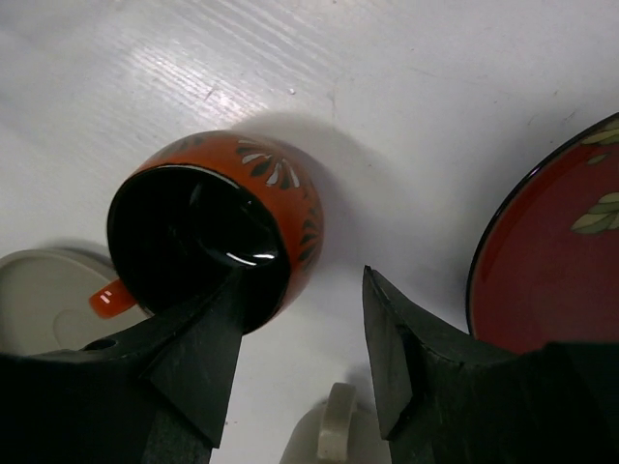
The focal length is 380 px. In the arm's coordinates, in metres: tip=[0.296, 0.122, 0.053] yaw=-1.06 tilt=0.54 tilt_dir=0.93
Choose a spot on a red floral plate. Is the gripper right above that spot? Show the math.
Red floral plate: at (545, 275)
Spot straight below the gripper: (303, 277)
Error right in the image ≈ 0.097 m
Error up in the image ≈ -0.006 m
Image right, in the arm's axes = (cos(yaw), sin(yaw)) = (cos(-1.06), sin(-1.06)) = (0.489, -0.872)
Image up, in the arm's axes = (-sin(yaw), cos(yaw)) = (0.872, 0.489)
Move = error right × image right + error up × image up = 0.097 × (0.489, -0.872) + (-0.006) × (0.872, 0.489) = (0.042, -0.088) m
Target = tip + move = (0.296, 0.122) + (0.042, -0.088) = (0.338, 0.034) m
Distance to move = √(0.042² + (-0.088)²) = 0.098 m
Lined up (within 0.02 m)? 0.098 ≥ 0.02, so no
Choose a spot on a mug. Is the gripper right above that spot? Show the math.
Mug: at (222, 202)
Spot straight below the gripper: (303, 277)
Error right in the image ≈ -0.048 m
Error up in the image ≈ 0.018 m
Image right, in the arm's axes = (cos(yaw), sin(yaw)) = (cos(-1.06), sin(-1.06)) = (0.489, -0.872)
Image up, in the arm's axes = (-sin(yaw), cos(yaw)) = (0.872, 0.489)
Move = error right × image right + error up × image up = -0.048 × (0.489, -0.872) + 0.018 × (0.872, 0.489) = (-0.008, 0.051) m
Target = tip + move = (0.296, 0.122) + (-0.008, 0.051) = (0.288, 0.173) m
Distance to move = √((-0.008)² + 0.051²) = 0.052 m
Lined up (within 0.02 m)? 0.052 ≥ 0.02, so no
